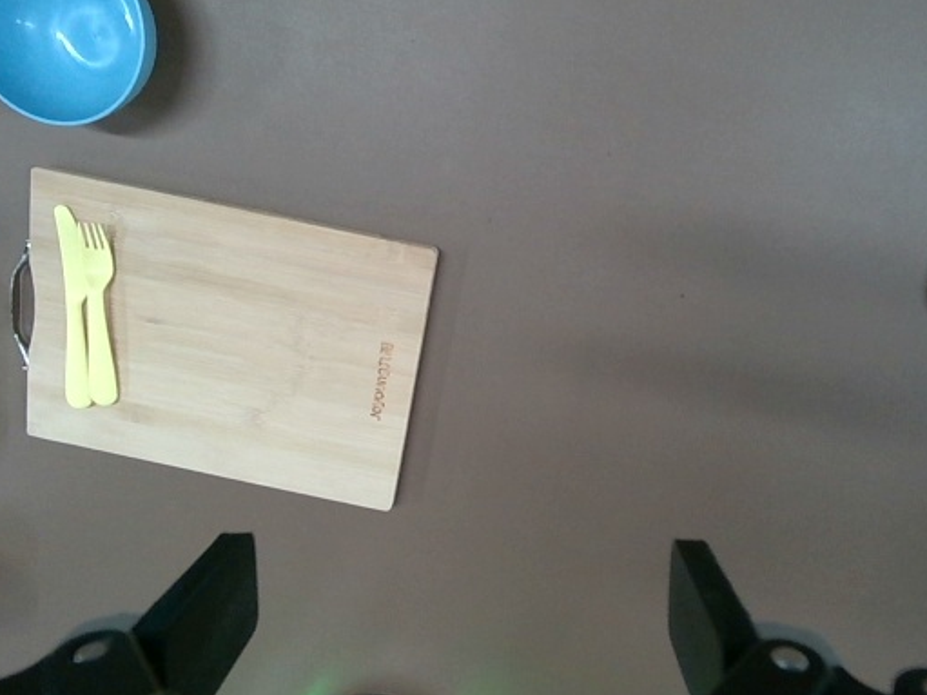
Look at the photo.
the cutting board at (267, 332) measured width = 32.3 centimeters
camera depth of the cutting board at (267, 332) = 57.9 centimeters
